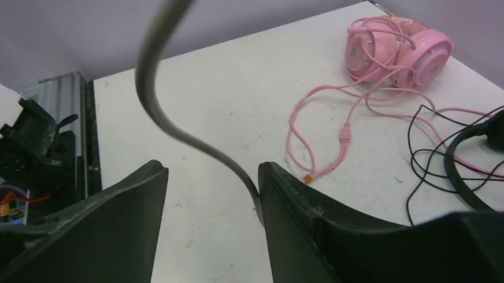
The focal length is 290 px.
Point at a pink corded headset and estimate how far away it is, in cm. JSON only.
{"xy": [398, 51], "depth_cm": 47.4}
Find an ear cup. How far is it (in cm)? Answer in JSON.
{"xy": [425, 59], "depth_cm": 45.8}
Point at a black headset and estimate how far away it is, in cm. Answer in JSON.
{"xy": [490, 128], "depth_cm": 40.8}
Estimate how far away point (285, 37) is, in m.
0.67
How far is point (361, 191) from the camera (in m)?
0.41
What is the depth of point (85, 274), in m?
0.06
